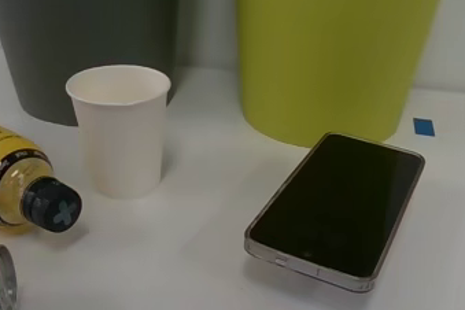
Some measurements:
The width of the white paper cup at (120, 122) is 59 mm.
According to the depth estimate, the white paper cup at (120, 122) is 361 mm from the camera.
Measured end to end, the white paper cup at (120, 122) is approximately 100 mm.
